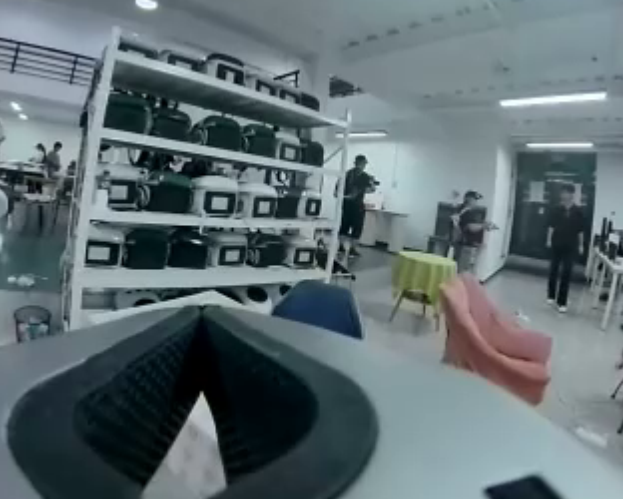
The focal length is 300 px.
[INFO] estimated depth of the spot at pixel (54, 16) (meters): 3.823
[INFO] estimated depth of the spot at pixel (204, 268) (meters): 1.996
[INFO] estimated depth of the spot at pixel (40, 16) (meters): 3.598
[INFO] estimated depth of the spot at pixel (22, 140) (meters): 4.552
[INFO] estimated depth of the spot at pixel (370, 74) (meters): 3.475
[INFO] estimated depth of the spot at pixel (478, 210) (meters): 4.880
